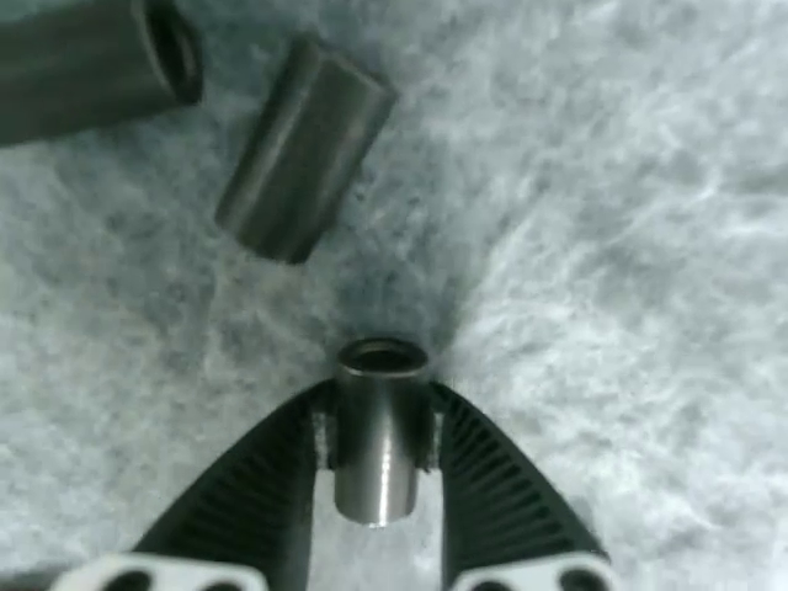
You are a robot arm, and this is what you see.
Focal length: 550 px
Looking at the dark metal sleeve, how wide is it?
19 millimetres.

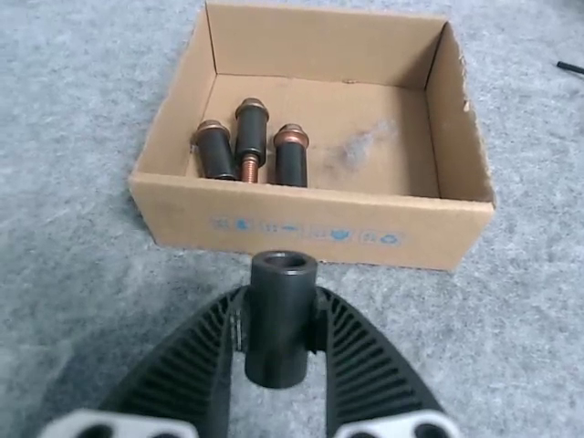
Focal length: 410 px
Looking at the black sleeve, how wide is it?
21 millimetres.

